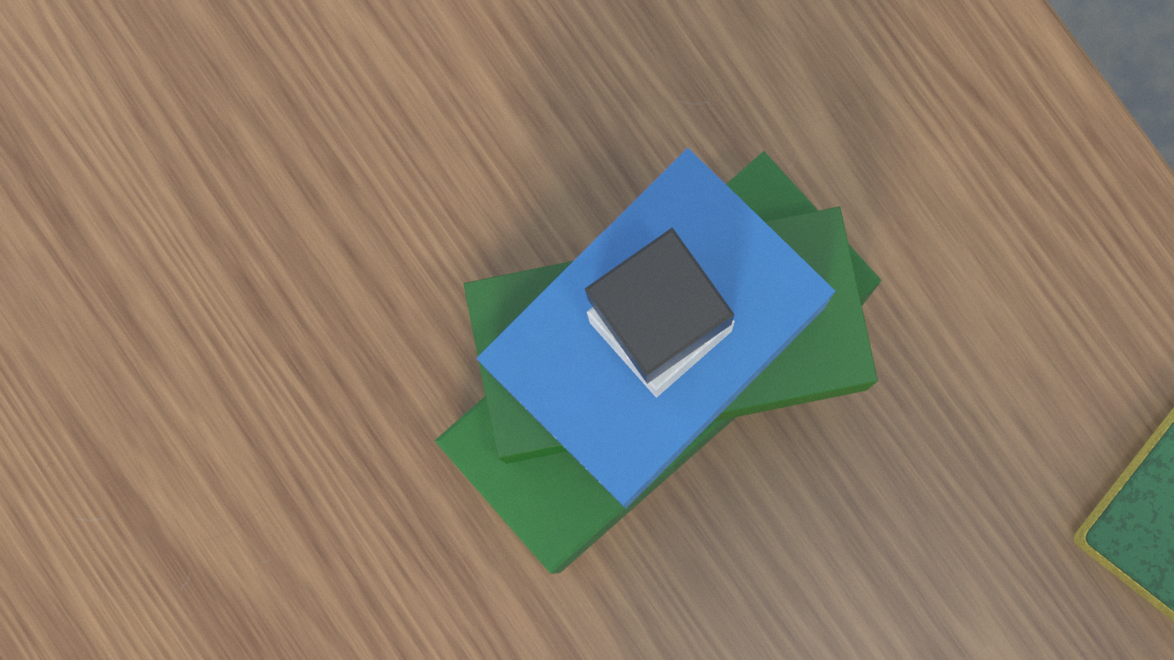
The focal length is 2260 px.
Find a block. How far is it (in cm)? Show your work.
Location: (601, 382)
Edges: (551, 433), (763, 220)
Apparent size = sqrt((763 - 551)^2 + (433 - 220)^2) = 301 px
Real size ≈ 9.0 cm
Depth = focal length * real size / apparent size = 2260 * 9.0 / 301 = 67.6 cm
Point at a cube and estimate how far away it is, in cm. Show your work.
Location: (659, 305)
Edges: (626, 258), (692, 351)
Apparent size = sqrt((692 - 626)^2 + (351 - 258)^2) = 114 px
Real size ≈ 3.1 cm
Depth = focal length * real size / apparent size = 2260 * 3.1 / 114 = 61.5 cm
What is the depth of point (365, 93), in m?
0.85
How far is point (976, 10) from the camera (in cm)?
84.7
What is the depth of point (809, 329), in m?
0.72
